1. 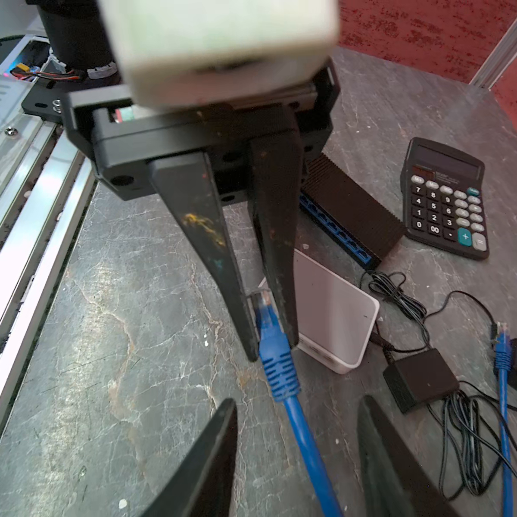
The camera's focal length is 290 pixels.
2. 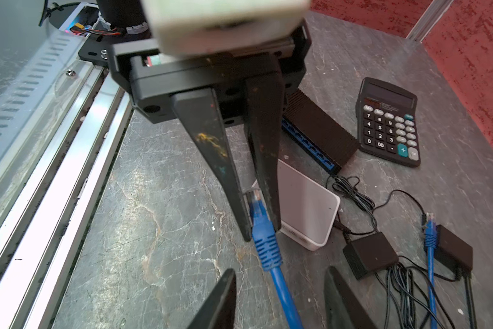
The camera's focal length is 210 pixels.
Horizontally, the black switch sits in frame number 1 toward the right.
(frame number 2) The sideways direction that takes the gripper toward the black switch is right.
